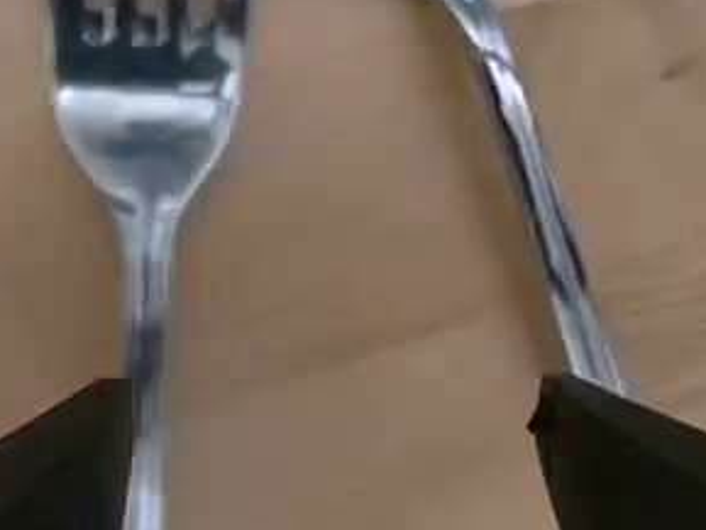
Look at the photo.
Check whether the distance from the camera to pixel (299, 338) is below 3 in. No
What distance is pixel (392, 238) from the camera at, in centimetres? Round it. About 13 cm
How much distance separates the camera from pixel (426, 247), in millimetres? About 129 mm
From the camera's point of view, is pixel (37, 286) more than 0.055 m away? Yes
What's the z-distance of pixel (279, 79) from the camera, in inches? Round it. About 5 in
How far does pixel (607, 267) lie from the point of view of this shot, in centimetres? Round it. About 14 cm
